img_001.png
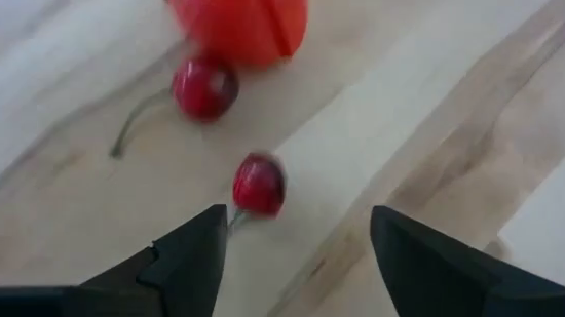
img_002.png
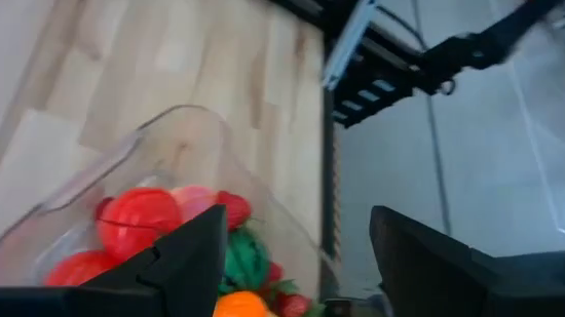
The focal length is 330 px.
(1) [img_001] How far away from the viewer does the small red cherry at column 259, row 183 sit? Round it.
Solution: 4 in.
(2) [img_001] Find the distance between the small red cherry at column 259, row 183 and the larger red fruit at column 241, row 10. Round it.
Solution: 2 in.
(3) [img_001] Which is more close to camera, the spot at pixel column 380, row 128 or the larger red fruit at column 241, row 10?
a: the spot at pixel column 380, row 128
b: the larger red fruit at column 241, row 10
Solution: b
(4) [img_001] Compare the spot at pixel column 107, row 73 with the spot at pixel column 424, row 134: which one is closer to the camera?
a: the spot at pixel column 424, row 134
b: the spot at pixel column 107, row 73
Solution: b
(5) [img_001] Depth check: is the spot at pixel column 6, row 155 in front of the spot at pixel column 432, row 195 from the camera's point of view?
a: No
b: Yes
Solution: b
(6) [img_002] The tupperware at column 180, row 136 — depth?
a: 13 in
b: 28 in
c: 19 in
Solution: a
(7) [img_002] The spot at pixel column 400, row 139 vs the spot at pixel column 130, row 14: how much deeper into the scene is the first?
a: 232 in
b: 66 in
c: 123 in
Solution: b
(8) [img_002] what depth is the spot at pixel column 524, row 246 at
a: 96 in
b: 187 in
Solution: a
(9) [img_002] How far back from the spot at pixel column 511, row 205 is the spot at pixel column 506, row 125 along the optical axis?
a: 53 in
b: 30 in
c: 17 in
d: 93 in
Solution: c
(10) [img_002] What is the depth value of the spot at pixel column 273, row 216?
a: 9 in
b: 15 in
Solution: b
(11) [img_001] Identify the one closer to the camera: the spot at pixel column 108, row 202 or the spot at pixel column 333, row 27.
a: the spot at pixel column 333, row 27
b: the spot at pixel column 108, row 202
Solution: b
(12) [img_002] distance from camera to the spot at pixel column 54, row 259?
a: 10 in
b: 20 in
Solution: a
